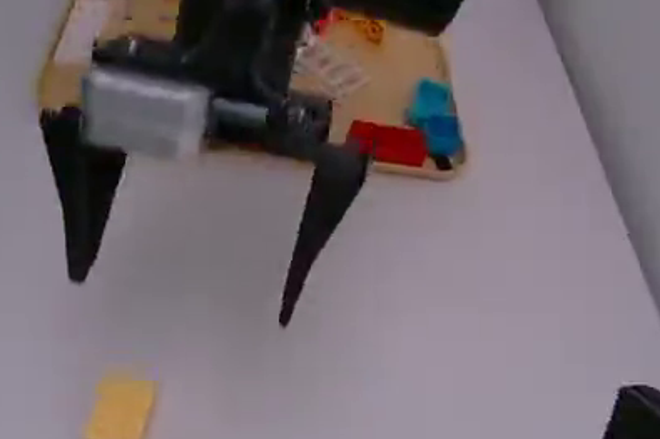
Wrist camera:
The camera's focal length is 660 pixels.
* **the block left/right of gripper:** left
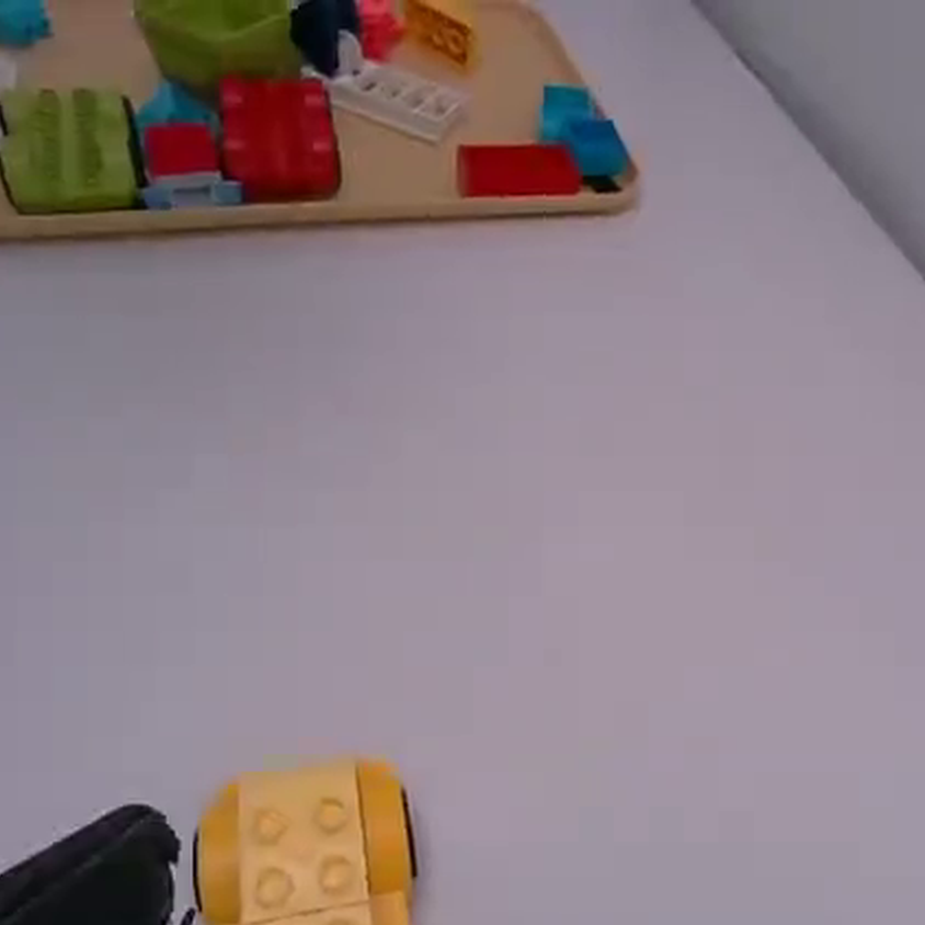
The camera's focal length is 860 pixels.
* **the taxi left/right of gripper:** left
